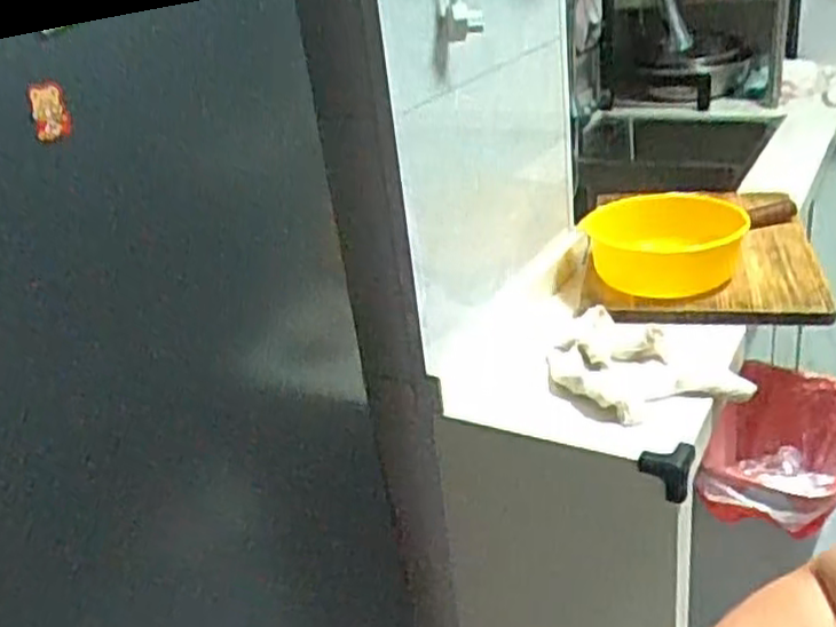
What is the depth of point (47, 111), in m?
0.502
